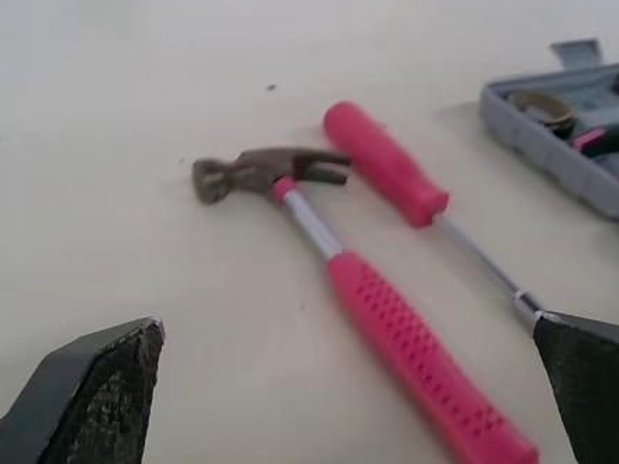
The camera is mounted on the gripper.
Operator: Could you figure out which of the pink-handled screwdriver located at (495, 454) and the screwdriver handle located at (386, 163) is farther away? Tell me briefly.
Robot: The screwdriver handle is more distant.
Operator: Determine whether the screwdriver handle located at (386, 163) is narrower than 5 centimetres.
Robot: Yes
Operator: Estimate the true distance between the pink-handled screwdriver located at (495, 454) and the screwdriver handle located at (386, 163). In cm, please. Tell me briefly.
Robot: Around 14.4 centimetres, point to point.
